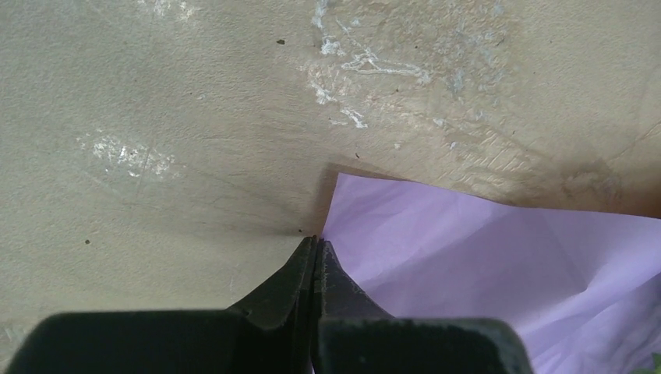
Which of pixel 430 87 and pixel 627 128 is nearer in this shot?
pixel 430 87

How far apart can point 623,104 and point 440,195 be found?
10.6cm

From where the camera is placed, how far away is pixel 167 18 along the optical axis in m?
0.11

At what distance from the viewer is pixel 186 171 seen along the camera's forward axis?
0.437 feet

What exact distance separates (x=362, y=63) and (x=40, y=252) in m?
0.15

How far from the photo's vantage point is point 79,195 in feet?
0.42

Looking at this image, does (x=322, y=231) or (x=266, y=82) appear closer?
(x=266, y=82)

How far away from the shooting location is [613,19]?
14.8cm

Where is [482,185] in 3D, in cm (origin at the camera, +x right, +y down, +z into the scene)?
(7.4, -0.2, 16.8)

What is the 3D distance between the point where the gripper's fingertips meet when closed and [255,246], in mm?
30

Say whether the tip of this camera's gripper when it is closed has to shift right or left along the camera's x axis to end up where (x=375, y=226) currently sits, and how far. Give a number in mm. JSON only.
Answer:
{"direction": "right", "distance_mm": 27}

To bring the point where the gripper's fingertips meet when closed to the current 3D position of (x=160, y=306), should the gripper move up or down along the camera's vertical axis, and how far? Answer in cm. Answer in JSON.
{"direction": "down", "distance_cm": 3.0}

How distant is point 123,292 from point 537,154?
0.683 ft

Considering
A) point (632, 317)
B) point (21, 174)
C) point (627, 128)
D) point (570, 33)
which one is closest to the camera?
point (21, 174)

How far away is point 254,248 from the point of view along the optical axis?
15.4 cm

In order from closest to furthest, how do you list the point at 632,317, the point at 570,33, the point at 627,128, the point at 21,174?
the point at 21,174 < the point at 570,33 < the point at 627,128 < the point at 632,317

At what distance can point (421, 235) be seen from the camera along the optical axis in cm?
16.9

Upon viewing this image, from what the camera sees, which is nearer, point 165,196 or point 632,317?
point 165,196

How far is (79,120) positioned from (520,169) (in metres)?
0.19

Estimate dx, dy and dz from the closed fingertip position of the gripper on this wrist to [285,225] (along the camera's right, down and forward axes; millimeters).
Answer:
(-15, -8, 5)

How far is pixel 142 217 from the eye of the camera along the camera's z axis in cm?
13.7

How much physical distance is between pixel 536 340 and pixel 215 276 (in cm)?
20.3

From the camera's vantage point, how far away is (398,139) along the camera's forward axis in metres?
0.15

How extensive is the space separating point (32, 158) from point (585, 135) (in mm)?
244

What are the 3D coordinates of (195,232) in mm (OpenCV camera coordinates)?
(-61, 18, 145)

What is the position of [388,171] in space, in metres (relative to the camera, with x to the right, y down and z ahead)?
(0.024, -0.009, 0.153)

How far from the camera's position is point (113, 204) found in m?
0.13
